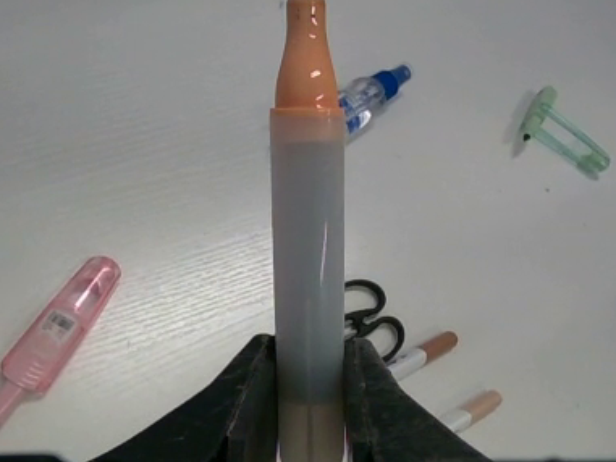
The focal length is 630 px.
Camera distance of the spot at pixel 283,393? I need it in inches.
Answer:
4.1 inches.
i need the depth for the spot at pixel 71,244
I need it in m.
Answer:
0.379 meters.
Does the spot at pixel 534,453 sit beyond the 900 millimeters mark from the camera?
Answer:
Nope.
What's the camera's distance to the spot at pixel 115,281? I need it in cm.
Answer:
37.1 centimeters.
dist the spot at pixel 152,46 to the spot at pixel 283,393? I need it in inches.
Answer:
15.9 inches.
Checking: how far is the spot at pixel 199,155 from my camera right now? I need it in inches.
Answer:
17.1 inches.
